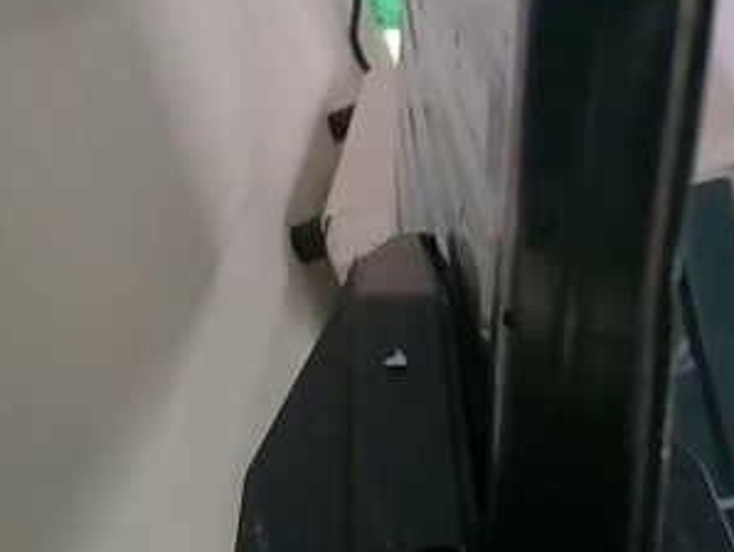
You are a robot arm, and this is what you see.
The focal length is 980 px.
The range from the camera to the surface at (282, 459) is 6.8 cm.
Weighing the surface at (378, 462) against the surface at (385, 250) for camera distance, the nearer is the surface at (378, 462).
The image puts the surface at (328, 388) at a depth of 7.3 cm.
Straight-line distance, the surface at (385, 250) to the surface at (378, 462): 3.0 cm.
